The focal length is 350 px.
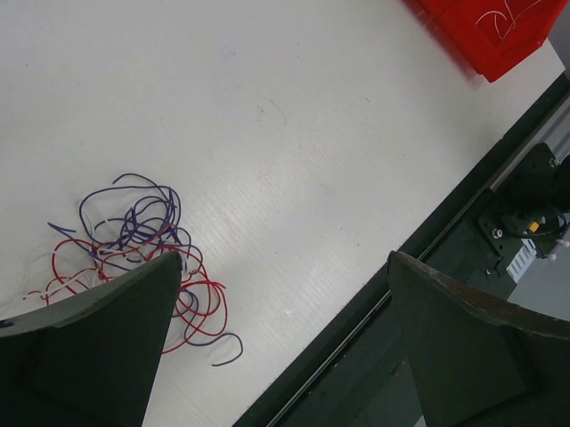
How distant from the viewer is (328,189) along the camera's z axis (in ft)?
1.336

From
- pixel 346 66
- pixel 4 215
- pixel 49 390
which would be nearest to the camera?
pixel 49 390

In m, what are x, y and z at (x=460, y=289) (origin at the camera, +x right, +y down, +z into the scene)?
(0.049, 0.020, 0.099)

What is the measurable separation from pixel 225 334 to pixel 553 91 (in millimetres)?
648

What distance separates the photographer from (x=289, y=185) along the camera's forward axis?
39.1 centimetres

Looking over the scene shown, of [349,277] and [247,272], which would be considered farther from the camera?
[349,277]

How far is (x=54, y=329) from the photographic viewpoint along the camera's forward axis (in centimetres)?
7.0

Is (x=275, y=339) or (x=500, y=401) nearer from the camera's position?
(x=500, y=401)

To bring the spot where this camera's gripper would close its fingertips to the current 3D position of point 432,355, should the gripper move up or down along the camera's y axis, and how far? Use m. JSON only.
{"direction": "down", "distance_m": 0.024}

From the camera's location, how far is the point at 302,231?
39.1 cm

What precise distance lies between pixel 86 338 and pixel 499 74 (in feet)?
1.868

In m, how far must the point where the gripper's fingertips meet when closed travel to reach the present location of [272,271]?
0.229

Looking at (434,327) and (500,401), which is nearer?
(500,401)

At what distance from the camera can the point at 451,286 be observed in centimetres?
10.1

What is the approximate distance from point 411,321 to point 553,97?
65.4cm

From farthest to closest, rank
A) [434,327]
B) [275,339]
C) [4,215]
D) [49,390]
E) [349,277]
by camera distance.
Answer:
[349,277] → [275,339] → [4,215] → [434,327] → [49,390]

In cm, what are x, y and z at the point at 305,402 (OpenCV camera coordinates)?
(1.9, 19.6, 37.2)

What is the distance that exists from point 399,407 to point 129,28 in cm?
50.7

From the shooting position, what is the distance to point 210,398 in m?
0.340

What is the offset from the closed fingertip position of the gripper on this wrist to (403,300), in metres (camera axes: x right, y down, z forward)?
(0.045, 0.013, -0.019)

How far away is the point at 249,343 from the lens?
359 mm

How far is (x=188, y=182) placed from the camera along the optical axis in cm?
35.3

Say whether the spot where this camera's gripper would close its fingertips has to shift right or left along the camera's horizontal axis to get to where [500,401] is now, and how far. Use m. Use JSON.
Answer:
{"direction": "right", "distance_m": 0.046}

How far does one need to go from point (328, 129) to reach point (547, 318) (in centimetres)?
36.1

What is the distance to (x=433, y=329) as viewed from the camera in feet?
0.341

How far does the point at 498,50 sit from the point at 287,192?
40.0cm

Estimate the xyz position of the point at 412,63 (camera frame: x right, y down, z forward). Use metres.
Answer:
(0.170, -0.211, 0.470)
